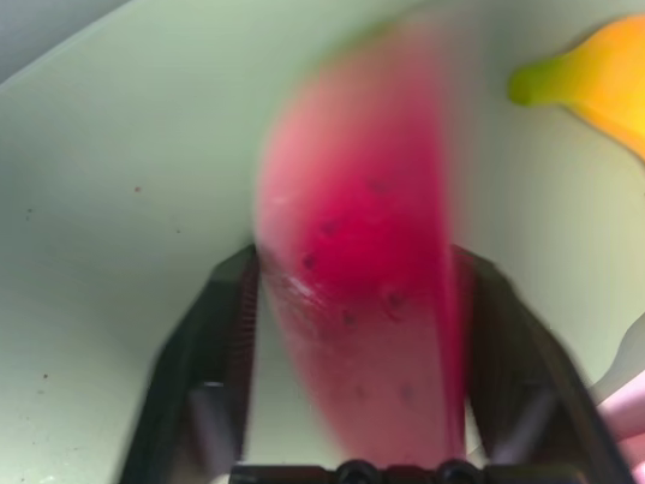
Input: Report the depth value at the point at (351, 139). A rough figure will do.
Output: 0.12 m
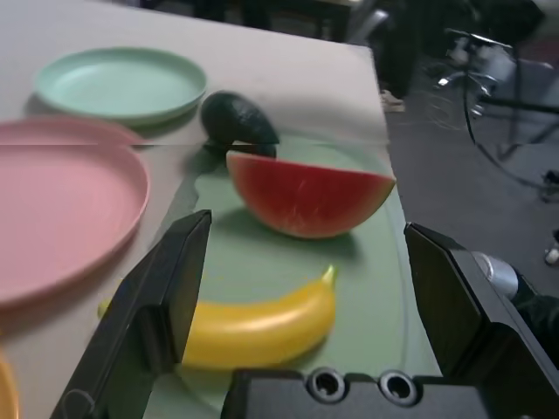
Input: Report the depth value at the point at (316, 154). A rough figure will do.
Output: 0.38 m
